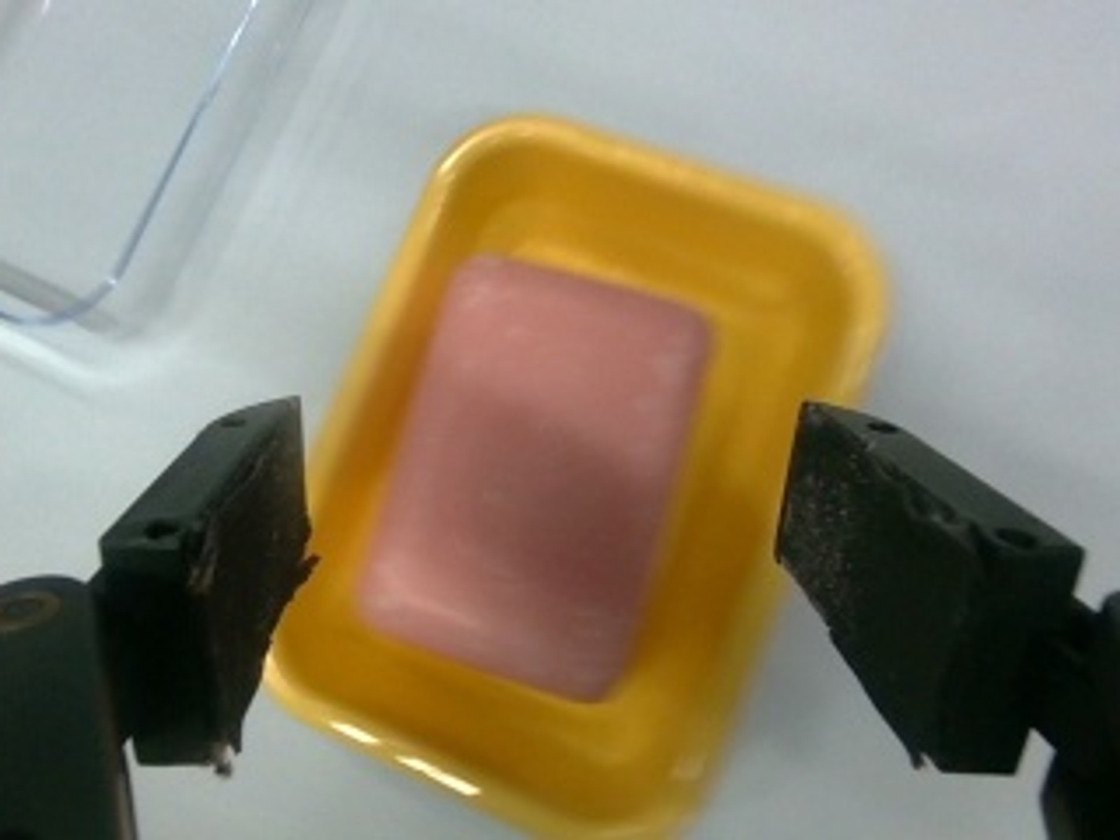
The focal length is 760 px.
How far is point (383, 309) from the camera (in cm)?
15.4
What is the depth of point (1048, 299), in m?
0.171
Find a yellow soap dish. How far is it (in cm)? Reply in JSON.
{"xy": [554, 197], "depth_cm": 16.5}
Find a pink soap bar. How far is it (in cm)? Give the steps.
Pixel: (565, 365)
Edge pixels: (481, 665), (587, 281)
Apparent size = sqrt((587 - 481)**2 + (665 - 281)**2) = 398 px
Real size ~ 7.4 cm
Depth = focal length * real size / apparent size = 760 * 7.4 / 398 = 14.1 cm
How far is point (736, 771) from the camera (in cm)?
16.6
